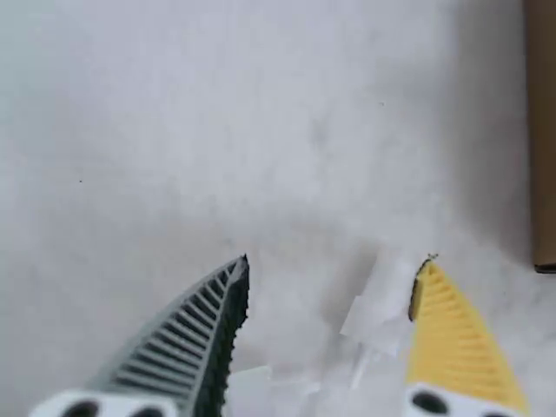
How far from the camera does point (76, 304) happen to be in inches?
7.15

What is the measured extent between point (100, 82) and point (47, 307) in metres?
0.118

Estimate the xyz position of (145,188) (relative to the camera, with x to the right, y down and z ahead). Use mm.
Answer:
(-66, -10, 193)

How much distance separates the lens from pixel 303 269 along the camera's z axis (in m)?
0.178

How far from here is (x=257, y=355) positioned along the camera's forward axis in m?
0.170

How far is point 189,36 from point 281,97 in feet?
0.210

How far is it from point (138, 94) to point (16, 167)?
0.073 metres

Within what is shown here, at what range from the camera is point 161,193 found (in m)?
0.192

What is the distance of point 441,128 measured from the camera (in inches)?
7.45

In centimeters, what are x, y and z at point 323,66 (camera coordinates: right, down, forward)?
(2.3, -7.4, 20.3)

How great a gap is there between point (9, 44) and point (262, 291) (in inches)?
7.95

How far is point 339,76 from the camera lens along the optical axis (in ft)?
0.657

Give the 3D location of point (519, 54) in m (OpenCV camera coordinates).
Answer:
(0.120, -0.077, 0.195)

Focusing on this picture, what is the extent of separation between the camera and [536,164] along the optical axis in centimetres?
17.6

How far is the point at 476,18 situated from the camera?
0.203 metres

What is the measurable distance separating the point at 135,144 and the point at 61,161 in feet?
0.127

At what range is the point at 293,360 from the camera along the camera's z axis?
16.8cm

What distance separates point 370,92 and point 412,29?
4.3 cm
